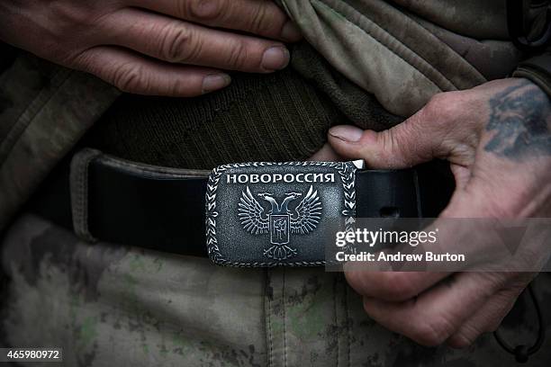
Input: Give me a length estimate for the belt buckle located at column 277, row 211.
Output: About 7.4 centimetres
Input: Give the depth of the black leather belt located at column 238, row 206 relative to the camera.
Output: About 39.5 centimetres
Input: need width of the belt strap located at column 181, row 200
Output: About 4.4 centimetres
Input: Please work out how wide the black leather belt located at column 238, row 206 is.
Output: About 4.8 centimetres
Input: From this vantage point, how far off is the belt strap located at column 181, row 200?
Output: About 40.9 centimetres
